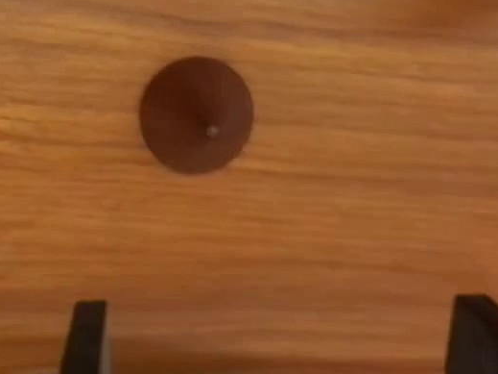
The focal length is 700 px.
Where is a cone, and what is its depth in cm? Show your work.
Location: (192, 117)
Edge pixels: (196, 56), (196, 174)
Span in pixels = 174 − 56 = 118 px
True span ≈ 3.9 cm
Depth = focal length × true span / span in pixels = 700 × 3.9 / 118 = 23.1 cm
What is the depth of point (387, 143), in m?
0.244
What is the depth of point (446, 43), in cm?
23.5
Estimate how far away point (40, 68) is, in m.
0.232
